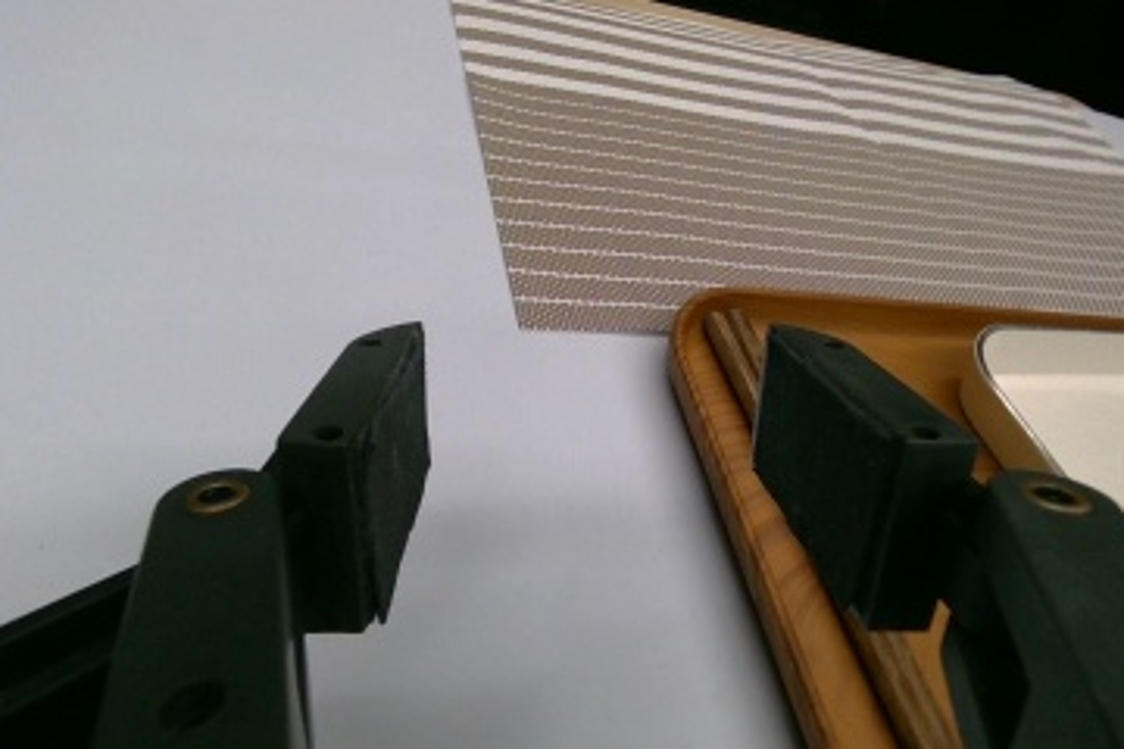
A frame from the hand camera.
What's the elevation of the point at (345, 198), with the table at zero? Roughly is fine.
approx. 0 cm
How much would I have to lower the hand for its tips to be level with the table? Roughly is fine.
approx. 6 cm
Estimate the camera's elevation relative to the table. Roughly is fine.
approx. 14 cm
